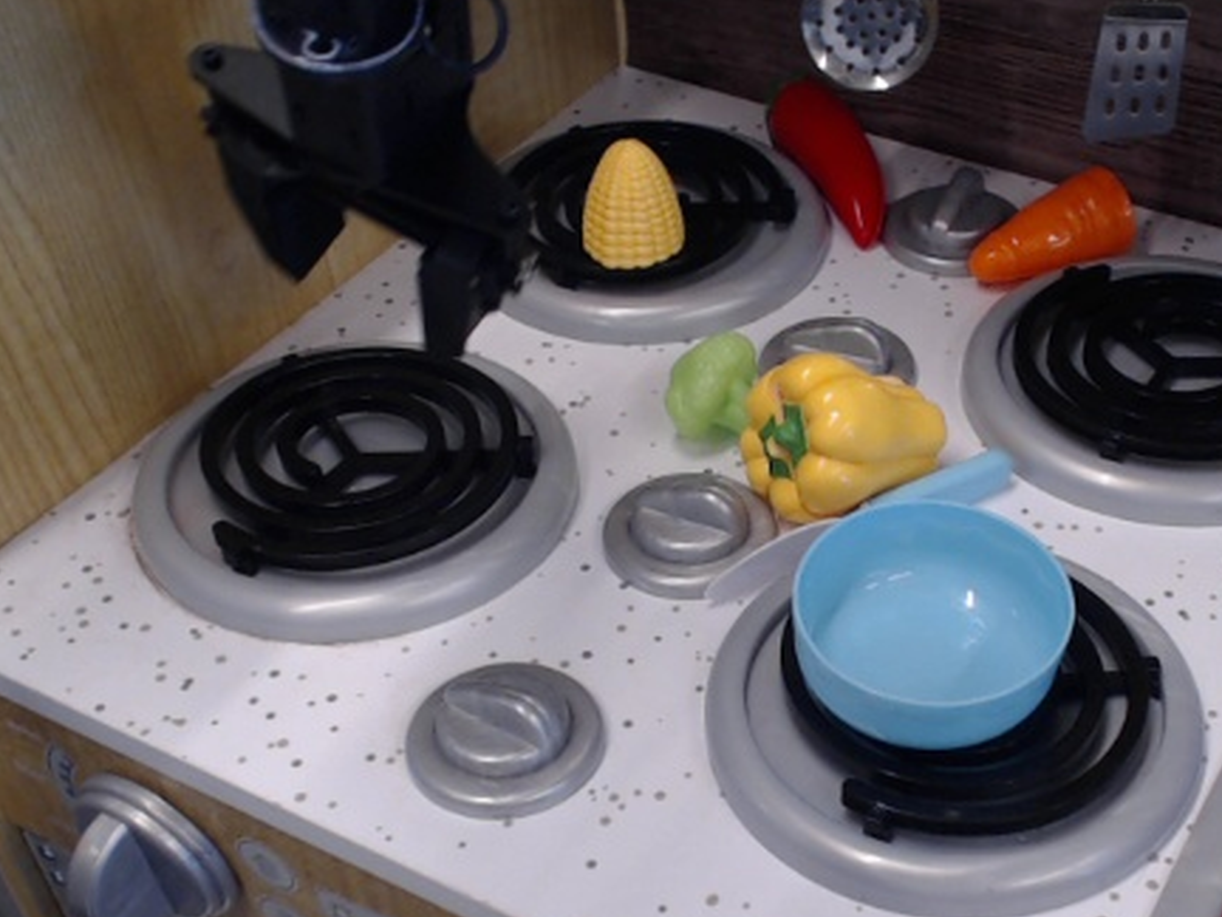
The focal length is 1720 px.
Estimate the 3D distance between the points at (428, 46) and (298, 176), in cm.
6.5
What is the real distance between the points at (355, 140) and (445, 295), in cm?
5.0
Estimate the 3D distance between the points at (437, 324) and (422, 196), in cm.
4.7
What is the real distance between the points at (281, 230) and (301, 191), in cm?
1.3
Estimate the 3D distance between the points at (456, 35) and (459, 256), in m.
0.06
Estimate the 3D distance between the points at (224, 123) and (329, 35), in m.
0.08
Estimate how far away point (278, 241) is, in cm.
49.3
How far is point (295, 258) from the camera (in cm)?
50.7
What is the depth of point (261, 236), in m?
0.49
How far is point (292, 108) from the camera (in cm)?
43.9
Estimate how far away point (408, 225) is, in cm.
47.0
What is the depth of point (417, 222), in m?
0.47
